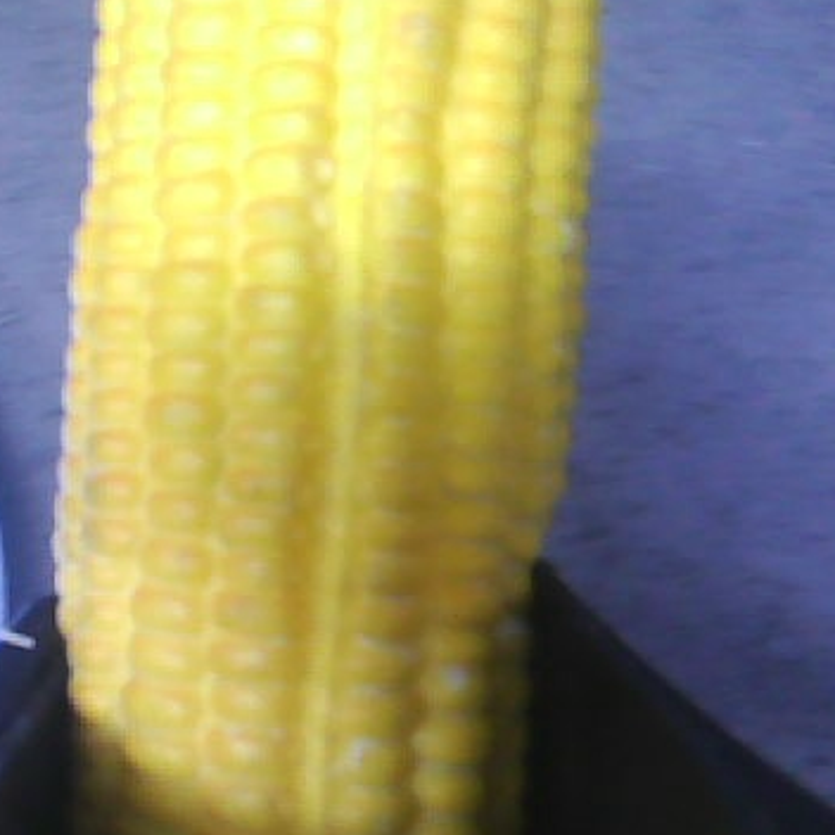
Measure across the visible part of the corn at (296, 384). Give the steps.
True size ≈ 4.4 cm
Opposite edges: (66, 369), (571, 402)
Apparent size = sqrt((571 - 66)^2 + (402 - 369)^2) = 506 px
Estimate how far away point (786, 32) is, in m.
0.303
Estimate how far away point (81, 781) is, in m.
0.080
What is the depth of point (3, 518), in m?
0.268
